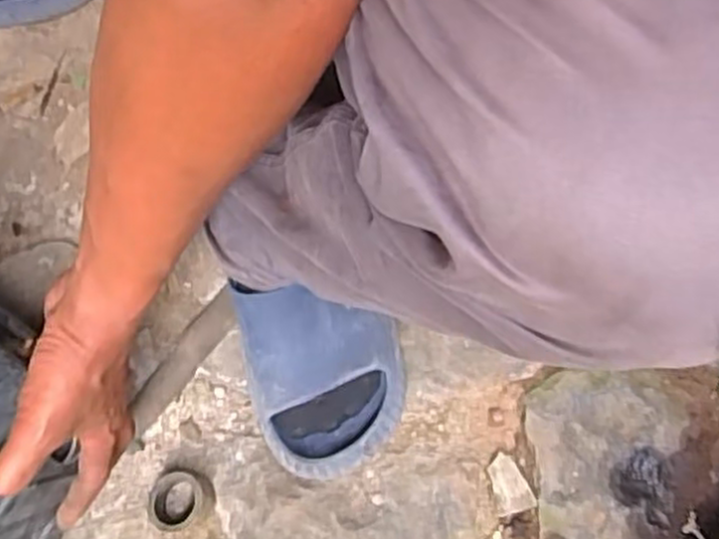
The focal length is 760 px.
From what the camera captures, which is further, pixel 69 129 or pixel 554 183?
pixel 69 129

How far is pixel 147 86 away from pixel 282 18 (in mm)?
65

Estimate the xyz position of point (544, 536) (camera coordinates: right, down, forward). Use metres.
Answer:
(0.142, 0.203, 0.590)

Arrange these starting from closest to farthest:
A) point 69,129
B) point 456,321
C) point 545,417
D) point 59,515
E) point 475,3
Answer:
point 475,3, point 456,321, point 59,515, point 545,417, point 69,129

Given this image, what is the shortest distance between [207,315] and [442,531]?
0.252 metres

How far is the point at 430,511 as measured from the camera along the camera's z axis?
0.591 m

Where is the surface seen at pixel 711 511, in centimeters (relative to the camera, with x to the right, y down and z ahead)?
(27.8, 19.0, 60.0)

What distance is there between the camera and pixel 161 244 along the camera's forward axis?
377 mm

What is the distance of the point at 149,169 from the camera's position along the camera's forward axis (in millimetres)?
333

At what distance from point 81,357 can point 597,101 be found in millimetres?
327

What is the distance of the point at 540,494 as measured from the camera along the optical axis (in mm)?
595

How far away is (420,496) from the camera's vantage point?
59.3 cm

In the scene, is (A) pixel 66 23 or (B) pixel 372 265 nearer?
(B) pixel 372 265

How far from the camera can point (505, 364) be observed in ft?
2.074

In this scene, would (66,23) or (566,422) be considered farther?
(66,23)

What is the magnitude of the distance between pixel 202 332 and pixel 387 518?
0.687ft

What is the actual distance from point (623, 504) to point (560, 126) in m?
0.481

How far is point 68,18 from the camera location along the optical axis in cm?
72.8

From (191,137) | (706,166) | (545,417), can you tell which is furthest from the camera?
(545,417)

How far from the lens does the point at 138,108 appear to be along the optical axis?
0.310 meters

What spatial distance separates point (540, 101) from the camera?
0.197 meters

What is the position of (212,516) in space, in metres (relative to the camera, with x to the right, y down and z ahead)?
(-0.112, 0.188, 0.612)

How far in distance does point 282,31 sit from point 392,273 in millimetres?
104
